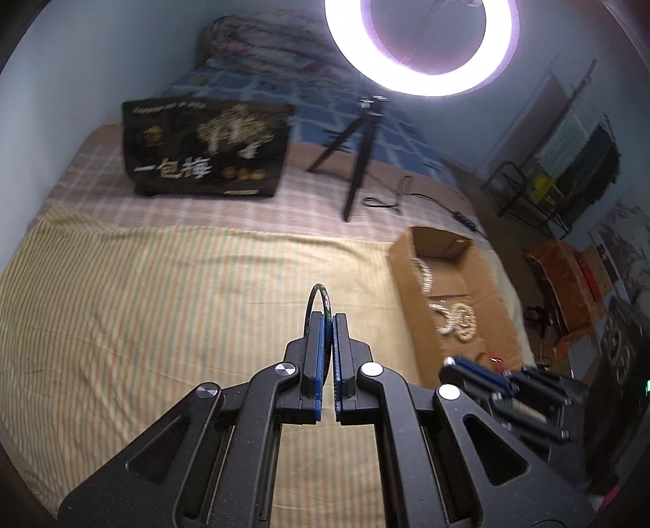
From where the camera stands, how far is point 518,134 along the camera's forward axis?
4.979ft

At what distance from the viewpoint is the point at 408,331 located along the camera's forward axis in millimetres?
312

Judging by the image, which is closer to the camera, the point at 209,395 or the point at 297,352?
the point at 209,395

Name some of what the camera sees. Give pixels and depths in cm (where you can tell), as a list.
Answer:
- black printed bag (206, 159): 29.1 cm
- bright ring light (423, 44)
- yellow striped cloth (162, 308): 22.3 cm
- thin blue bangle (318, 299)
- tripod (358, 162): 36.6 cm

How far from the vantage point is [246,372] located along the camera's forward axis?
0.222 m

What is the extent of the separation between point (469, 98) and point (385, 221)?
1.723 m

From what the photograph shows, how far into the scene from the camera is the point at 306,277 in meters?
0.311

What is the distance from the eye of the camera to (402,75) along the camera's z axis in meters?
0.259

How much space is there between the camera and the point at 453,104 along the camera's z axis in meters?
1.413

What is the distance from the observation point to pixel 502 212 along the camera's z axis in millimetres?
1570

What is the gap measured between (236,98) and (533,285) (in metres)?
1.889

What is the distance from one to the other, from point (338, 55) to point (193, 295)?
1.031 metres

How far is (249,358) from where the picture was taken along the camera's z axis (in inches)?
9.12

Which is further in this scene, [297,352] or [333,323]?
[333,323]

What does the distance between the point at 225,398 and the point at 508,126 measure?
2.412 metres

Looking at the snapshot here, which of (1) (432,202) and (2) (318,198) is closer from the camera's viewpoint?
(2) (318,198)

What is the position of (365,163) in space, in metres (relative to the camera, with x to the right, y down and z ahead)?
(0.062, -0.143, 0.366)

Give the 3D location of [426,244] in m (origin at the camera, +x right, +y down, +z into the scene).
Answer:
(0.163, -0.020, 0.383)
